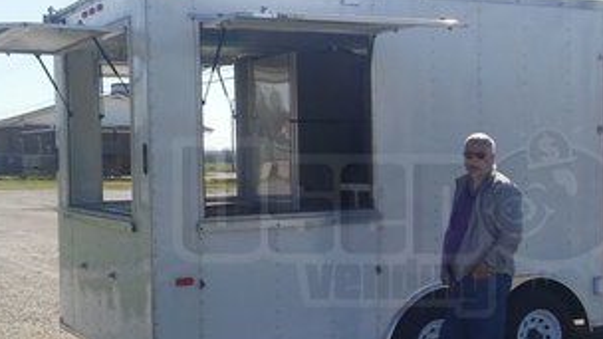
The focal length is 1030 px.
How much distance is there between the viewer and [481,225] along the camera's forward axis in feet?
19.9

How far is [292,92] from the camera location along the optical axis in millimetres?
7573

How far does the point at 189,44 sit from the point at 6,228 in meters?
17.9

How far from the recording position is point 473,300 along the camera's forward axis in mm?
6092

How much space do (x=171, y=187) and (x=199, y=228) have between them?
294 millimetres

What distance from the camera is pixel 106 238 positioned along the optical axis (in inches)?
270

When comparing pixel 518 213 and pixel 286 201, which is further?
pixel 286 201

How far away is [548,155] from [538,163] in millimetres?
99

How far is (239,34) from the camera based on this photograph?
279 inches

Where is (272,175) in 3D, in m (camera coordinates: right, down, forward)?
(-0.21, 0.05, 7.67)

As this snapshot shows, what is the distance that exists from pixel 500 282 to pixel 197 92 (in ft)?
7.00

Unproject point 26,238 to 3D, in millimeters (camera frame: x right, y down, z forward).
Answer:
(-5248, 1349, 20351)

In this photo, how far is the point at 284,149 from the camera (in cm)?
768

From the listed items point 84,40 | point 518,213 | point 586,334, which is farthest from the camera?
point 586,334

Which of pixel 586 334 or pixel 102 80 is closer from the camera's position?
pixel 102 80

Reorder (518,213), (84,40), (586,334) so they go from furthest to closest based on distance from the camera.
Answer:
(586,334) → (84,40) → (518,213)

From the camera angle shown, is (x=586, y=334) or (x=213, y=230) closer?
(x=213, y=230)

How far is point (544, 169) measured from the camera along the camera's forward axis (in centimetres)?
727

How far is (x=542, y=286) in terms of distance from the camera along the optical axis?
731 centimetres

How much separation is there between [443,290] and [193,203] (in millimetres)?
1862

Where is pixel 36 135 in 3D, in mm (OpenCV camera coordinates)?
(-16628, -2084, 67172)

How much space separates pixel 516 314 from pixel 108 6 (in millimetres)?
3461

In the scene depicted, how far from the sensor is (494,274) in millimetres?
6023
